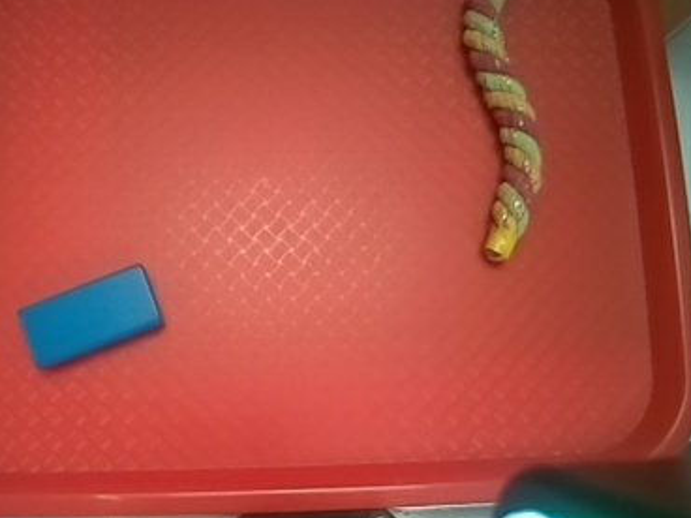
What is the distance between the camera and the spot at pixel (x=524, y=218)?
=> 0.308 meters
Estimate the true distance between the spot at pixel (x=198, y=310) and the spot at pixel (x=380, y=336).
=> 0.089 meters
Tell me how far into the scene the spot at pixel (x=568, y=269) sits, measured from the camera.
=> 0.324 meters
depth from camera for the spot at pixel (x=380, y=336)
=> 0.304 meters
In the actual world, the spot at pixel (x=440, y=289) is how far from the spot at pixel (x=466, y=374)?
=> 0.043 meters
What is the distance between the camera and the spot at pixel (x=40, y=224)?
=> 0.289 meters
